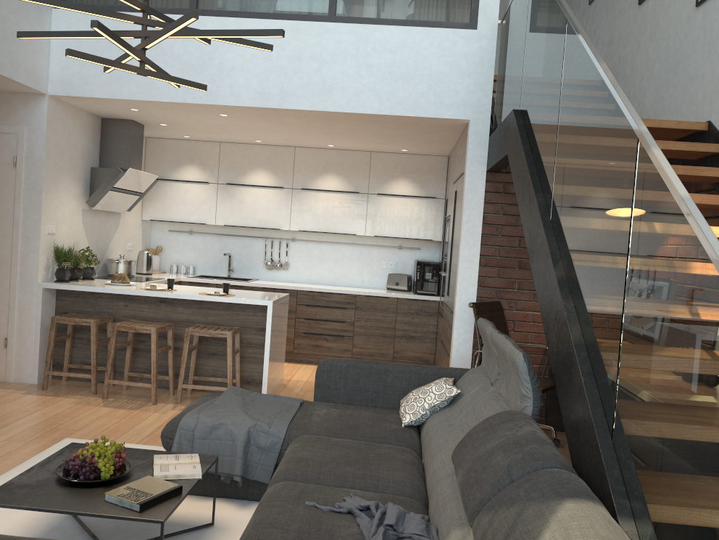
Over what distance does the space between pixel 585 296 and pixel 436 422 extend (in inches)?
49.1

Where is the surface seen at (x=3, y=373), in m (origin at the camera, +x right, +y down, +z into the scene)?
(-2.99, 0.87, 5.37)

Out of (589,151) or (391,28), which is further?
(391,28)

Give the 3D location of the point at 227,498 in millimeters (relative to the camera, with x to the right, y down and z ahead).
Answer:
(-679, 1174, 3300)

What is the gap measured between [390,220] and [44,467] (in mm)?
5018

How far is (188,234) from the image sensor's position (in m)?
7.67

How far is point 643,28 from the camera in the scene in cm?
522

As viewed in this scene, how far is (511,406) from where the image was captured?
279 cm

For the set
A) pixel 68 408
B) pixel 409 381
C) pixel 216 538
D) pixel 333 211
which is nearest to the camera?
pixel 216 538

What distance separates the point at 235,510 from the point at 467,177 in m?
3.08

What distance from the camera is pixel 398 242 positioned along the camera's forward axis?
297 inches

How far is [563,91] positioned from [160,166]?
547 centimetres

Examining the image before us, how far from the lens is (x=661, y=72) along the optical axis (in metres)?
4.78

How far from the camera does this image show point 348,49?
5103 mm

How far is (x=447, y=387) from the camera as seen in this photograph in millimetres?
3516

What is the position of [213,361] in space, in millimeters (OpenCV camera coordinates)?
(-1249, 784, 5493)

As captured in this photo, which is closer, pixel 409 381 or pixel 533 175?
pixel 533 175

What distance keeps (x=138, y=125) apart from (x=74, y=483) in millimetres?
4548

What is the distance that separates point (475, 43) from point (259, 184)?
3.13 meters

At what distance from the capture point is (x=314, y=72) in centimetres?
513

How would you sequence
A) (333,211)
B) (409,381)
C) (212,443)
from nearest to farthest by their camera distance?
(212,443) → (409,381) → (333,211)

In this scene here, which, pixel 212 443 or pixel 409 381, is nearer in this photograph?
pixel 212 443

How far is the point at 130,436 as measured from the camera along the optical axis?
4204 millimetres
